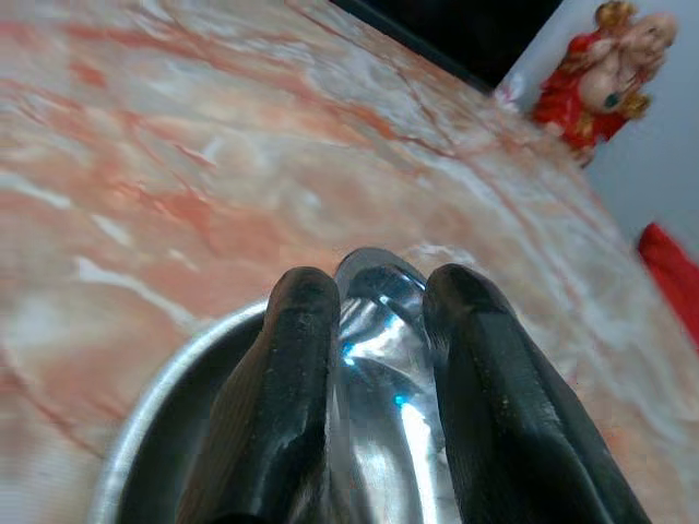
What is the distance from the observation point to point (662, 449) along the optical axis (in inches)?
12.65

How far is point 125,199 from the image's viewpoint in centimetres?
23.6

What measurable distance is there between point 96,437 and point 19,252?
0.295 feet

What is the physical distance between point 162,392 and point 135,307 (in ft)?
0.14

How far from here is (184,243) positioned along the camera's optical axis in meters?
0.23

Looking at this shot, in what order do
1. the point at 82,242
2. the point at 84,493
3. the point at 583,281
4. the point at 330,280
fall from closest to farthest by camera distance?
the point at 330,280
the point at 84,493
the point at 82,242
the point at 583,281

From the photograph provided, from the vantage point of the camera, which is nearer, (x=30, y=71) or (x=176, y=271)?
(x=176, y=271)

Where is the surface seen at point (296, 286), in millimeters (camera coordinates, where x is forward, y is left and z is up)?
(91, 11, -5)

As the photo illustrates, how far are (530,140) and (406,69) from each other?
238 millimetres

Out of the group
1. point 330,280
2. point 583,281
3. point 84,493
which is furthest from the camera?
point 583,281

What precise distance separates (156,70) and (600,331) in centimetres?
42.9

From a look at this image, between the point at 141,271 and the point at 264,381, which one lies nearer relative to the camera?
the point at 264,381

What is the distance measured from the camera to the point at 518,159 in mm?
622

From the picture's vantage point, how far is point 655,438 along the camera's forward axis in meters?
0.33

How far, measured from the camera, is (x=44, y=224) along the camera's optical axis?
203 mm

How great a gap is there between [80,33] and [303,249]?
234 mm

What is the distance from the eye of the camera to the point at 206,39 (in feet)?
1.34

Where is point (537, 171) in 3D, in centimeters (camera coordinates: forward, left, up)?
(63.0, -26.5, 12.8)

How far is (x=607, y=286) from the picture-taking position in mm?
475

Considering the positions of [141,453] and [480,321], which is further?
[141,453]

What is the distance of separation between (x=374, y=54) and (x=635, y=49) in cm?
95.3

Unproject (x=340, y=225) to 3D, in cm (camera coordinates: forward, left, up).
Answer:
(31.2, 0.8, 2.5)

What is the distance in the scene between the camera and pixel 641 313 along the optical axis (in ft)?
1.55
